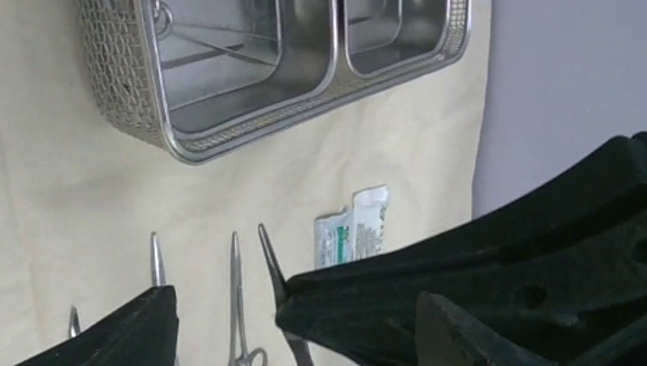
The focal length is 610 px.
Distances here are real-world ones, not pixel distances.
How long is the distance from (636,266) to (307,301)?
9.5 cm

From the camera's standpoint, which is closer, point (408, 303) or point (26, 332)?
point (408, 303)

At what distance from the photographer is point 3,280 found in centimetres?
30.5

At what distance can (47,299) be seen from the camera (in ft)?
1.07

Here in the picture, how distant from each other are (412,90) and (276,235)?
224 mm

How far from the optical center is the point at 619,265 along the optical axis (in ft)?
0.54

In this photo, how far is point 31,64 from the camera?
0.30 m

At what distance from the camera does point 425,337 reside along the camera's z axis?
0.13 metres

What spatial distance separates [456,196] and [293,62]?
1.291 feet

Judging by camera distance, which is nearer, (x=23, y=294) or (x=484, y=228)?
(x=484, y=228)

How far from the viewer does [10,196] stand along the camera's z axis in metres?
0.30

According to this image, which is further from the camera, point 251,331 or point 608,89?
point 608,89

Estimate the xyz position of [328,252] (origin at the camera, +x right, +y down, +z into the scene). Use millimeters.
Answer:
(4, 63, 543)

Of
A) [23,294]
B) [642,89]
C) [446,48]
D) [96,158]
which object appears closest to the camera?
[23,294]

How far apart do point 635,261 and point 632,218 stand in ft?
0.06

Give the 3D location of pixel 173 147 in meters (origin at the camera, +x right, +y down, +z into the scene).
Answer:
(-0.072, -0.017, 0.292)

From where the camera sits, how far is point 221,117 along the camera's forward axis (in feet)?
1.22

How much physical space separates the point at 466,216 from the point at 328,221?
1.058 feet

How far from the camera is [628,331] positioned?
0.548 ft

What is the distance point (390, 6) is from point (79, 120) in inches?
12.47

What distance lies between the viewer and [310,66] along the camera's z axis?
1.393 feet

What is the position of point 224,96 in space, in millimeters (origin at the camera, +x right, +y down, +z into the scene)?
(-65, -56, 400)

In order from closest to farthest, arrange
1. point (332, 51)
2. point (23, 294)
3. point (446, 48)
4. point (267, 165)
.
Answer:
point (23, 294), point (332, 51), point (267, 165), point (446, 48)
